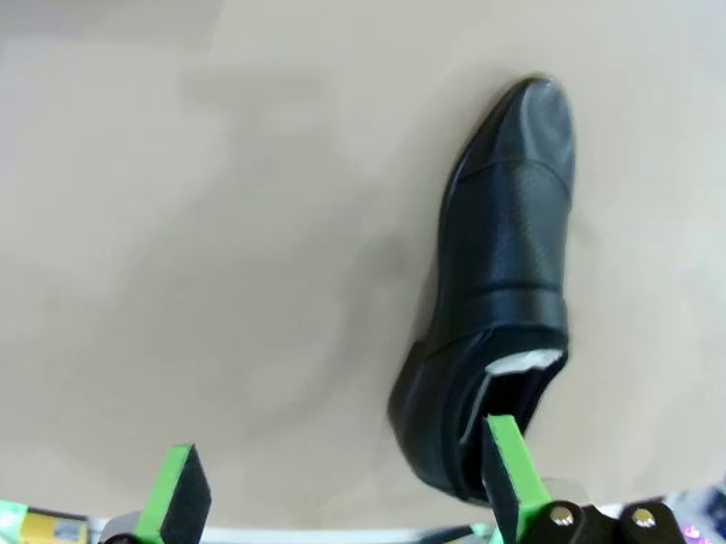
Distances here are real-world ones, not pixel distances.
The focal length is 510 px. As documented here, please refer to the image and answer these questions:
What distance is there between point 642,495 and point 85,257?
23.64 inches

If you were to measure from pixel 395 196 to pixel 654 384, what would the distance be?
333mm

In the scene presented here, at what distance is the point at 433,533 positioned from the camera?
0.598 m

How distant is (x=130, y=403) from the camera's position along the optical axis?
1.010ft

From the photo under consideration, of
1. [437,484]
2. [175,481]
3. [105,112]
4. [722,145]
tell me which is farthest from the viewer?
[722,145]

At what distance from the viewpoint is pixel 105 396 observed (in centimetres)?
30.1

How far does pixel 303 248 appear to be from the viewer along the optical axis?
0.313 m

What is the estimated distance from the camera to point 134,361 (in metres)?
0.302

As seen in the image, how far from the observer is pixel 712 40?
14.27 inches

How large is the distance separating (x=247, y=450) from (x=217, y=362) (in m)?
0.072

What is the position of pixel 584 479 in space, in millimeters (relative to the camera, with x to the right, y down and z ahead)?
(224, 204, 449)

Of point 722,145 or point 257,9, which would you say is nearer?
point 257,9

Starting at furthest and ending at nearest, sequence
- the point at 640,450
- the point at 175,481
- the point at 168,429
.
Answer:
the point at 640,450 > the point at 168,429 > the point at 175,481

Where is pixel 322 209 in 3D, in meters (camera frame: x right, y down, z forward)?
(-0.025, -0.038, 0.310)

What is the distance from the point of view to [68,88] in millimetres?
248

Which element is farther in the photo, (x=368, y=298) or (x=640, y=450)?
(x=640, y=450)

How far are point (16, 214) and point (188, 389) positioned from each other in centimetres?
15.8

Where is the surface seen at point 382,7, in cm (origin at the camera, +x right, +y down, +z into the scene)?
(1.4, -16.2, 28.6)

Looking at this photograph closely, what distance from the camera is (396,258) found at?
1.090ft

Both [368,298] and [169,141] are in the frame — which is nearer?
[169,141]

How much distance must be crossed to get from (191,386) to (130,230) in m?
0.110

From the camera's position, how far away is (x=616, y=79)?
0.344m

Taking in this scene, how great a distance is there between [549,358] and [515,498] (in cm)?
18.3
